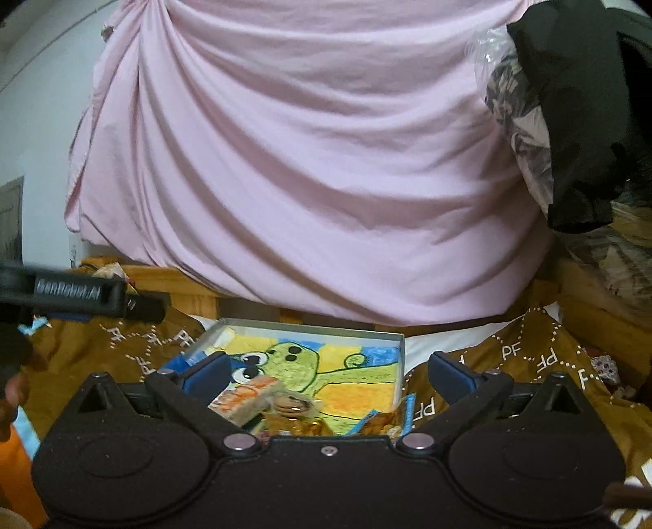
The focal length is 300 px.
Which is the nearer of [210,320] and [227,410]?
[227,410]

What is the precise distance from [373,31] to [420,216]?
431mm

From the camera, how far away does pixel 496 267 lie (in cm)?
52.6

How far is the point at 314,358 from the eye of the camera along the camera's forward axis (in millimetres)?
503

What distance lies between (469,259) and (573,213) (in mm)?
320

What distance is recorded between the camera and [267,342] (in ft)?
1.811

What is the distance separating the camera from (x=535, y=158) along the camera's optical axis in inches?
14.78

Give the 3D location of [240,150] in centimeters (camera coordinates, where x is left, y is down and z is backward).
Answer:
(18.6, -27.3, -57.5)

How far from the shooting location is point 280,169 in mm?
564

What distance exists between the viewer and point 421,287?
542 millimetres

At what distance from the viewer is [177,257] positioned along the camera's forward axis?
59.6 cm

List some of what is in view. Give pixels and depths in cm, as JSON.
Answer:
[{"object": "brown patterned blanket", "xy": [525, 358], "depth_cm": 36.0}]

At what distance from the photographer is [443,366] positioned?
0.379 ft

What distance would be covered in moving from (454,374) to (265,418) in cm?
23.4

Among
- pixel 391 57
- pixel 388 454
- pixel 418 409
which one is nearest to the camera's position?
pixel 388 454

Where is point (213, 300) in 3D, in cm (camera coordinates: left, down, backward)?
(24.4, 4.0, -61.2)

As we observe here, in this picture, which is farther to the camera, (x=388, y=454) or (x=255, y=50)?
(x=255, y=50)

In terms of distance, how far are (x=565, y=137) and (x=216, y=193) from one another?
56.9 cm
